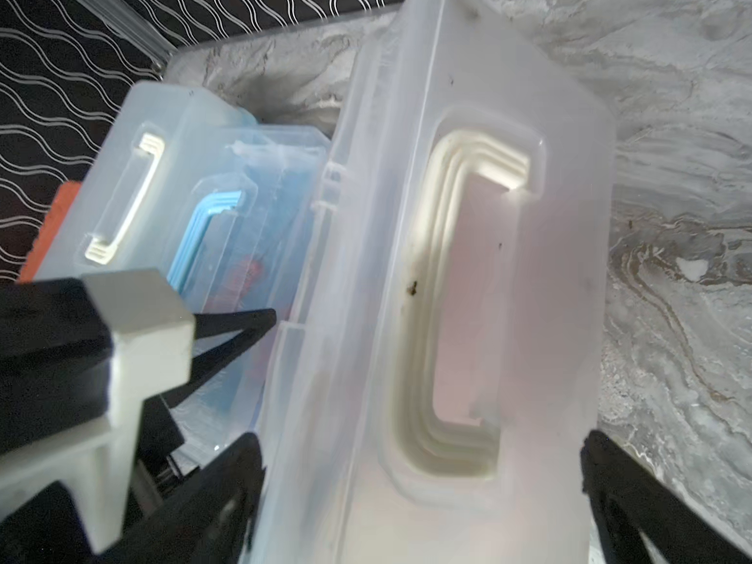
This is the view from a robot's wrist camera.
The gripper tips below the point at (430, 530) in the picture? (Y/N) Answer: N.
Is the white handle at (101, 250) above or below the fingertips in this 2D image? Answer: In the 2D image, the white handle at (101, 250) is above the fingertips.
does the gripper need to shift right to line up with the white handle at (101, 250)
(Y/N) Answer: N
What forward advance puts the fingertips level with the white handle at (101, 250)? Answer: The white handle at (101, 250): 22.8 centimeters.
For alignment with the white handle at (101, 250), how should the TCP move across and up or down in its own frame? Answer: The gripper should go 32.1 centimeters to the left and 4.0 centimeters down.
